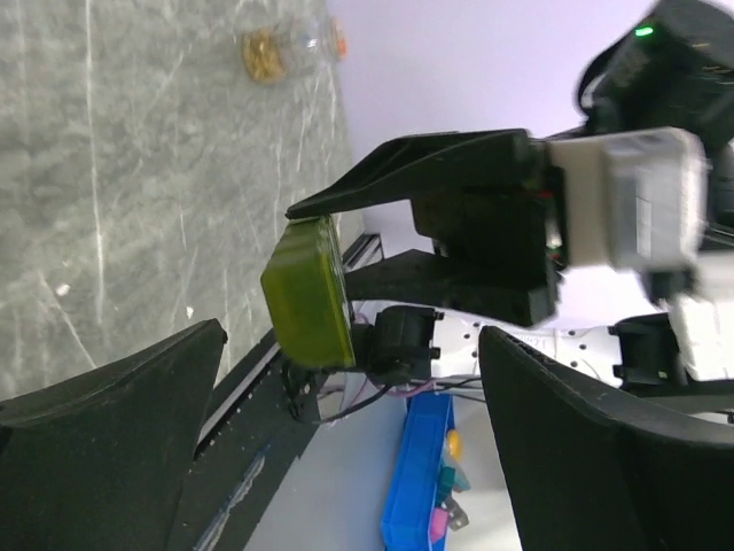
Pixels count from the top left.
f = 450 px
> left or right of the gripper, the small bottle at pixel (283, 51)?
left
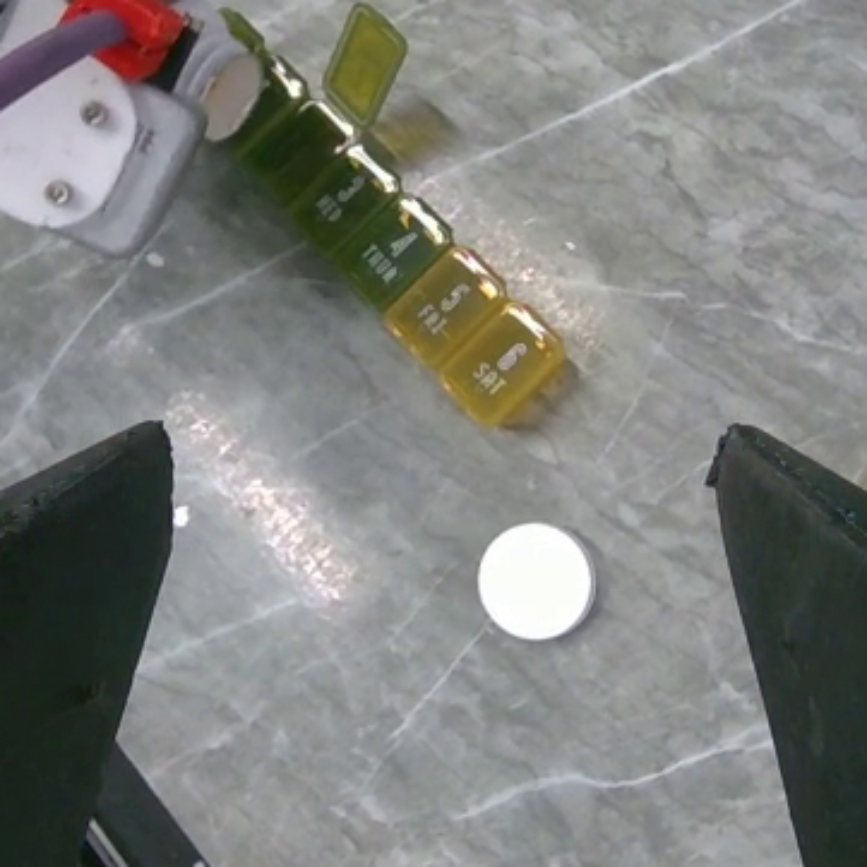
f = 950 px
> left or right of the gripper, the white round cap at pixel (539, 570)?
right
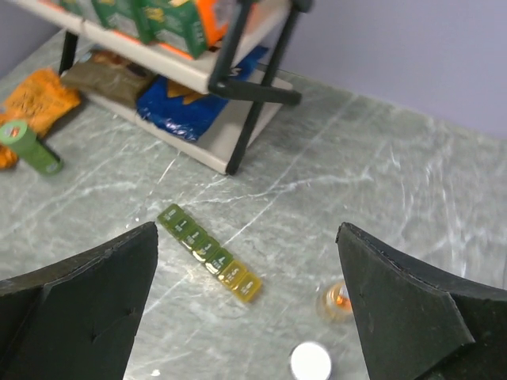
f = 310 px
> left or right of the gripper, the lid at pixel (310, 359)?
right
